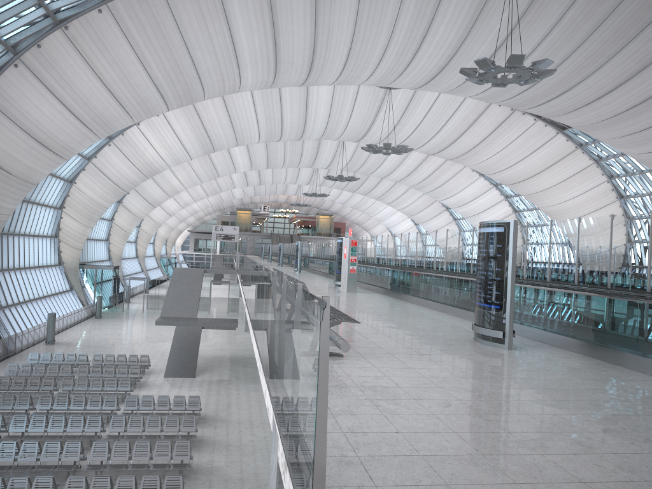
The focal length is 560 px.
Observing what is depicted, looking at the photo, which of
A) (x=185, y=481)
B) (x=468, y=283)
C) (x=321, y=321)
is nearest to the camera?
(x=321, y=321)

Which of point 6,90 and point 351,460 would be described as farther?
point 6,90

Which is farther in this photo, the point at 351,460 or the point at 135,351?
the point at 135,351

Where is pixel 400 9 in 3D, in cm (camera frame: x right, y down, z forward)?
(356, -1126, 2709)

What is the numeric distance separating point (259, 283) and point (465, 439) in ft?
13.9

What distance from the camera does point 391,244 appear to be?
23745 millimetres

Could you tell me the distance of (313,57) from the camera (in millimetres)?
29869

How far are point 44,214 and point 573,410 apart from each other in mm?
43042

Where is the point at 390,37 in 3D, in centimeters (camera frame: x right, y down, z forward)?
(329, -1054, 2872)

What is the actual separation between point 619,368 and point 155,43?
24.6m

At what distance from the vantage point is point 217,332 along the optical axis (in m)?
41.6

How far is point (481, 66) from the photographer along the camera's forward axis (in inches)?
917

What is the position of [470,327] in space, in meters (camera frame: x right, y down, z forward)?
(2.72, 1.56, 10.63)

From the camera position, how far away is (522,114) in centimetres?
4568

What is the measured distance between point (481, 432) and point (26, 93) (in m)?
26.9

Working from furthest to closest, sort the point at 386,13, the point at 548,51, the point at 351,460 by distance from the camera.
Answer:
the point at 548,51 > the point at 386,13 > the point at 351,460

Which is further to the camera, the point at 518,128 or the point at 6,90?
the point at 518,128

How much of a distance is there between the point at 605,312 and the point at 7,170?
28.2 m

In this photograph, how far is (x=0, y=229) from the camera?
3015 centimetres

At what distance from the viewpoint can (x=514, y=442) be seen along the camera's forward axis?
13.0 feet

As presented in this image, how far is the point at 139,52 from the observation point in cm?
2604

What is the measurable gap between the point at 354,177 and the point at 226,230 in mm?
28005

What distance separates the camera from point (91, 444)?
56.4 ft
